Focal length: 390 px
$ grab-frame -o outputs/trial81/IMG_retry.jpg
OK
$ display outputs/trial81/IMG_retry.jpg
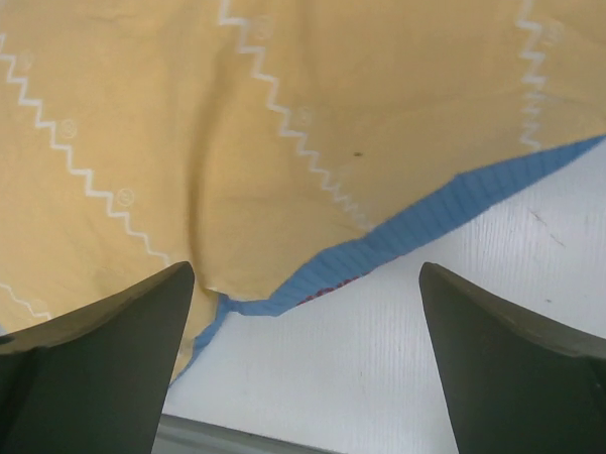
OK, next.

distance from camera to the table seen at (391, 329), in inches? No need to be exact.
15 inches
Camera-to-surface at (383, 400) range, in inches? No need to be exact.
15 inches
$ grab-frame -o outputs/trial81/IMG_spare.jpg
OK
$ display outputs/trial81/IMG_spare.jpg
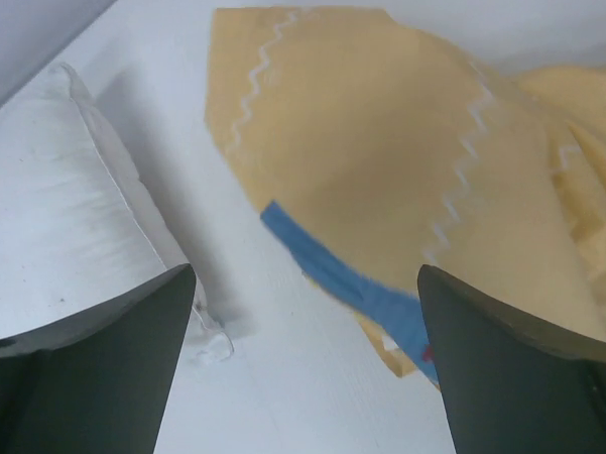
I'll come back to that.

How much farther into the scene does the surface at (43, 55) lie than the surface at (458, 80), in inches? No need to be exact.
12 inches
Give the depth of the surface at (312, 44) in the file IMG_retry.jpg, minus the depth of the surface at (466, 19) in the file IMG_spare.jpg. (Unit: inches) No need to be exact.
-5 inches
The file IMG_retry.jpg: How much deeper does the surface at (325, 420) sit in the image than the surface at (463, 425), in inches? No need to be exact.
12 inches
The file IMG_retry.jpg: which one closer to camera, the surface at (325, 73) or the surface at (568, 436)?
The surface at (568, 436)
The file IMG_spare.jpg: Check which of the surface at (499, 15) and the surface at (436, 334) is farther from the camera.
The surface at (499, 15)
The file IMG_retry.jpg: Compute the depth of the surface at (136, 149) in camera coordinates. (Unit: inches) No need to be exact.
9 inches
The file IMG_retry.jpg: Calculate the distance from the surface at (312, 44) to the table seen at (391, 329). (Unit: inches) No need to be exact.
11 inches
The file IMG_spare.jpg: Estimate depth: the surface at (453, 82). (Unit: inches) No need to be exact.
10 inches
